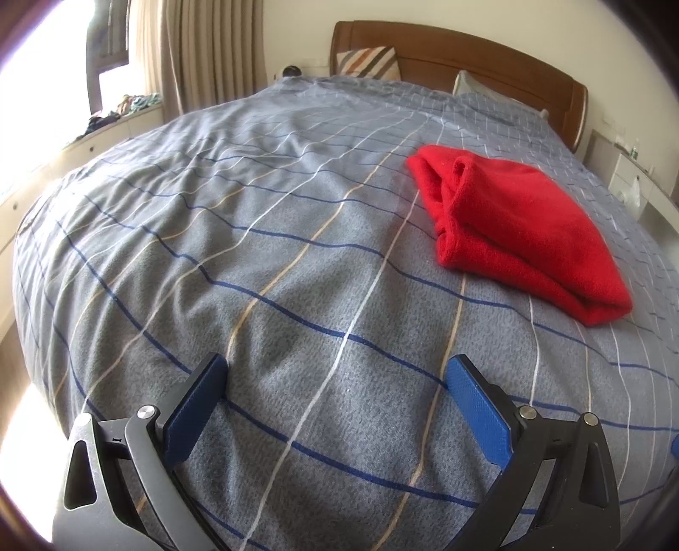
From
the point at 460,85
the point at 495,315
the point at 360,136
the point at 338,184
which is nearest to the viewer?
the point at 495,315

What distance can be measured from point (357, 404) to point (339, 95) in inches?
37.62

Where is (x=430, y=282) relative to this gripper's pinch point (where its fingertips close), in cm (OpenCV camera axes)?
(5.3, -3.4, 0.8)

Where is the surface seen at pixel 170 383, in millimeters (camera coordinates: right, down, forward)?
(-70, 43, 89)

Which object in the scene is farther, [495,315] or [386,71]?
[386,71]

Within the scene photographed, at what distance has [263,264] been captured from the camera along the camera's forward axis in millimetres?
146

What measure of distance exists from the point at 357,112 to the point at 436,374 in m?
0.604

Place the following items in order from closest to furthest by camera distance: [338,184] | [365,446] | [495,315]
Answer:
1. [365,446]
2. [495,315]
3. [338,184]

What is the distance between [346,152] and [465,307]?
239 millimetres

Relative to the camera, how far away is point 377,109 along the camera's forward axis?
0.612 metres

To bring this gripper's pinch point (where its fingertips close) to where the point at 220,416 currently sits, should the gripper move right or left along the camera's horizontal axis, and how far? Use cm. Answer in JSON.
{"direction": "left", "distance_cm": 4.4}

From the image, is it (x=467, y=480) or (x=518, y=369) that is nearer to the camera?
(x=467, y=480)

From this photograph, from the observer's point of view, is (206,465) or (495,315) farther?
(495,315)

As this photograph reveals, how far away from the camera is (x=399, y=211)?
0.620 feet

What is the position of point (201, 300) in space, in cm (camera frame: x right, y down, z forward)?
(-6.7, 0.9, 11.9)

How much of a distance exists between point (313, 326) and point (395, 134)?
1.219 ft

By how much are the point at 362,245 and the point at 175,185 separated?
0.204 meters

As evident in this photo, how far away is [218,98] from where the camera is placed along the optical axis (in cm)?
146.4

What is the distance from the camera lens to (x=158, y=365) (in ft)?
0.305

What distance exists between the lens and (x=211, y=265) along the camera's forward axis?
5.52 inches

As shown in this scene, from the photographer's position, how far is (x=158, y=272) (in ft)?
0.423

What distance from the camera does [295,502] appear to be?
0.068 meters

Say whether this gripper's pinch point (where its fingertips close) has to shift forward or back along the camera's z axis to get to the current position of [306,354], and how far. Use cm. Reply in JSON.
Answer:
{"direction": "back", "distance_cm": 2.4}

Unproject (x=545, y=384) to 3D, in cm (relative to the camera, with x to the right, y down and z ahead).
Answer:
(10.4, 5.1, 9.1)

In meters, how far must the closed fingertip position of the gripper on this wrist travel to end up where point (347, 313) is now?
0.023

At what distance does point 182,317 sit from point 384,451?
106 millimetres

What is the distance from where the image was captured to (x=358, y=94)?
79.6cm
